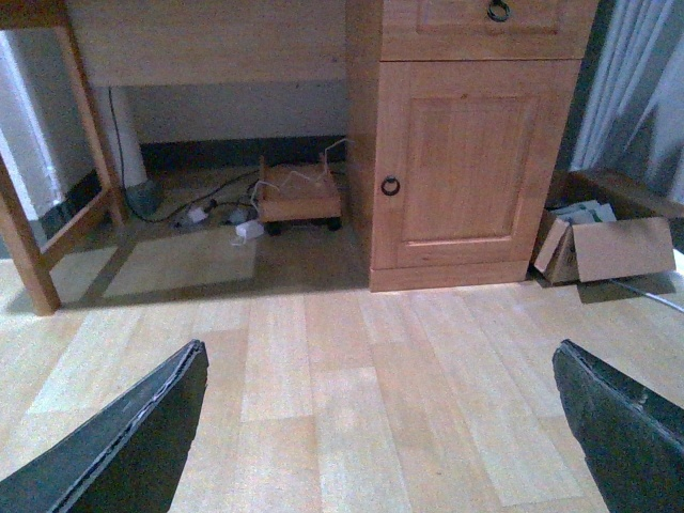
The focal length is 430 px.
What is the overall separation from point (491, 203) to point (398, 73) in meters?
0.368

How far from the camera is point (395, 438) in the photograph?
2.310 ft

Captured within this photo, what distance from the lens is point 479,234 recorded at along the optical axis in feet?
3.348

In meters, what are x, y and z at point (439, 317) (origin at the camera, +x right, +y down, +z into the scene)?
(0.221, 0.128, 0.966)

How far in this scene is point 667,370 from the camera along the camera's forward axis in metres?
0.820

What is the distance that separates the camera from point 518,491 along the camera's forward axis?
24.63 inches

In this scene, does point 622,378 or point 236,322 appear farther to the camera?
point 236,322

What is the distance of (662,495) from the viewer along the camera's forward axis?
0.233ft

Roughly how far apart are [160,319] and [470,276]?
0.756m

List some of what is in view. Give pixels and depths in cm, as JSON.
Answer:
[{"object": "cabinet door", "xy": [471, 159], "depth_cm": 92.6}]

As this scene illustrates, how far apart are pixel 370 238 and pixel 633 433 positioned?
3.129 ft

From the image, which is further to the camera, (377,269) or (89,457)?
(377,269)

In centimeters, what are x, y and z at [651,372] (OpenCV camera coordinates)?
(60.1, 21.6, 81.9)

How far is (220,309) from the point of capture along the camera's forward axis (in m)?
1.011

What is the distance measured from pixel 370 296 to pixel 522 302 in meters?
0.359

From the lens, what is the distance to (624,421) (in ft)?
0.256

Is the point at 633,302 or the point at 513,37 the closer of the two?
the point at 513,37

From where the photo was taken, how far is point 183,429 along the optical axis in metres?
0.088
